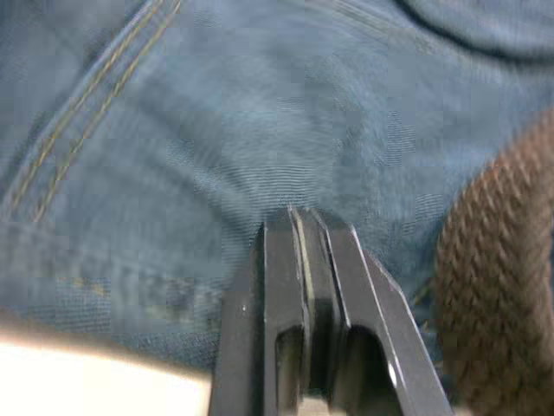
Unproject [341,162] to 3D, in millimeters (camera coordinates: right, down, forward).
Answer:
(21, -14, 111)

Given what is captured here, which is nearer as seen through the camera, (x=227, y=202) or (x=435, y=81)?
(x=227, y=202)

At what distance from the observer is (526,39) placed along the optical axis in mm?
178

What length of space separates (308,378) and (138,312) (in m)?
0.048

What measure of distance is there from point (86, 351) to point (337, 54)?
5.03 inches

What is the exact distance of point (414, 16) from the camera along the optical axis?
0.164 meters

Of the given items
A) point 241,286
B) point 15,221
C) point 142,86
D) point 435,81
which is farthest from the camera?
point 435,81

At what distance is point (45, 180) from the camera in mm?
91

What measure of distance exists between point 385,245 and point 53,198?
9.4 centimetres

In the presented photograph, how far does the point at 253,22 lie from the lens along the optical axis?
0.124m

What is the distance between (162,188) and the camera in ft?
0.339

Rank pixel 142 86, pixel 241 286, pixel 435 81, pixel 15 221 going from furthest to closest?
pixel 435 81 → pixel 142 86 → pixel 15 221 → pixel 241 286

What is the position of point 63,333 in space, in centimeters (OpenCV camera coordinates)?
(-5.2, 3.1, 8.2)

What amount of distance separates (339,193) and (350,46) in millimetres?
69

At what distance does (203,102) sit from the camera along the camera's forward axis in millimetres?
111

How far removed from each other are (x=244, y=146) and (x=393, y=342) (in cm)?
7.2

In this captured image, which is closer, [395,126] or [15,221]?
[15,221]

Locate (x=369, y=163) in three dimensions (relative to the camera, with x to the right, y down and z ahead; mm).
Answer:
(31, -14, 112)

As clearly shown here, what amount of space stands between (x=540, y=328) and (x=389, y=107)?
0.277ft

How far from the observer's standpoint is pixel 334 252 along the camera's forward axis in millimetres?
68

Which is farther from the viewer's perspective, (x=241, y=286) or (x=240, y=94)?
(x=240, y=94)

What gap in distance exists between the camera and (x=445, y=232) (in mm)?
103

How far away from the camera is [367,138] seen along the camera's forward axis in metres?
0.117
